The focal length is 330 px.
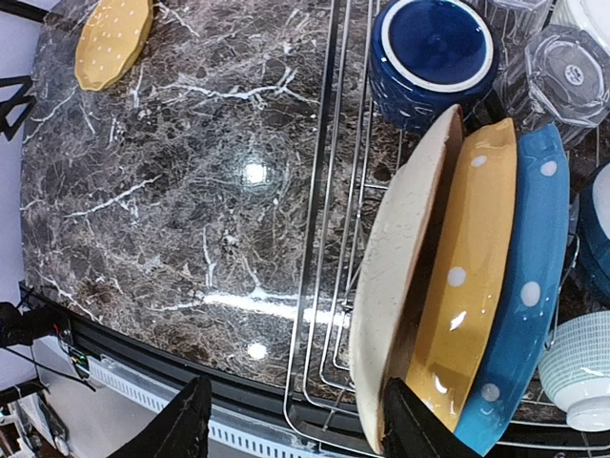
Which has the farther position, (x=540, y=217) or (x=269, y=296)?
(x=269, y=296)

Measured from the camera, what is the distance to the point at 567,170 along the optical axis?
0.294 feet

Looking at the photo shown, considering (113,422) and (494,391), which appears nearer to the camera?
(494,391)

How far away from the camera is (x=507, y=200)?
9.4cm

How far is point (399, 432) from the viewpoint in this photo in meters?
0.069

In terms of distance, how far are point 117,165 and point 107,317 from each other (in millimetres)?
246

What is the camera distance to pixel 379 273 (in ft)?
0.346

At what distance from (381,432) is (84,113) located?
1.970ft

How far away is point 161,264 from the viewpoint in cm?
39.9

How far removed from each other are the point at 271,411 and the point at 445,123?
1.196 ft

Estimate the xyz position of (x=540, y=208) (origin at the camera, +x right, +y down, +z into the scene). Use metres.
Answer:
(0.085, -0.007, 0.091)

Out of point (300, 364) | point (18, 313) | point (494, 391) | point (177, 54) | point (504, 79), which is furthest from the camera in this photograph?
point (18, 313)

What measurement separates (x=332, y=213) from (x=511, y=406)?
0.241 m

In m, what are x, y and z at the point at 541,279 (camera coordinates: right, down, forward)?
(0.078, 0.016, 0.082)

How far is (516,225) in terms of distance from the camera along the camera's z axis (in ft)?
0.312

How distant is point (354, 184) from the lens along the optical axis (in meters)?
0.298

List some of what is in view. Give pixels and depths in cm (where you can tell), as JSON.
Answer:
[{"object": "dark blue cup", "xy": [431, 57], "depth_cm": 16.2}, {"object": "clear tumbler", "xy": [568, 72]}, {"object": "teal-and-white bowl", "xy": [581, 367]}, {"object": "yellow plate", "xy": [467, 277], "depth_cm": 9.4}, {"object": "blue dotted plate", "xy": [529, 286], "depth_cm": 8.5}, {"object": "cream plate", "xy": [400, 277], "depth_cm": 9.3}]

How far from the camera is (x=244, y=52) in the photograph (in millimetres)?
331
